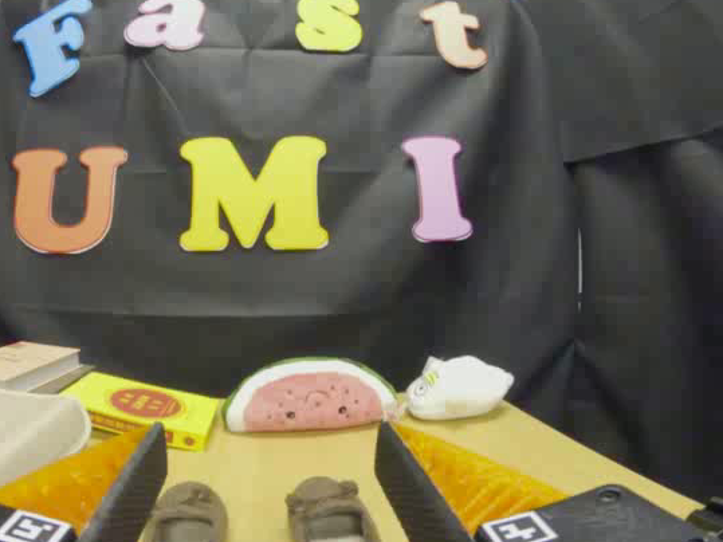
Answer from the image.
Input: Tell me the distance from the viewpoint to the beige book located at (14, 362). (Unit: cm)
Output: 59.7 centimetres
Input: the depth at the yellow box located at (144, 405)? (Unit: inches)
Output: 25.2 inches
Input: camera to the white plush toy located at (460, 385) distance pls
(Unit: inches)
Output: 28.4 inches
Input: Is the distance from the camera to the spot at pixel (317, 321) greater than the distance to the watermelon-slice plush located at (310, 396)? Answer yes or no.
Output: yes
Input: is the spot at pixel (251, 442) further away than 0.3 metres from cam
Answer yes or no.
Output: yes
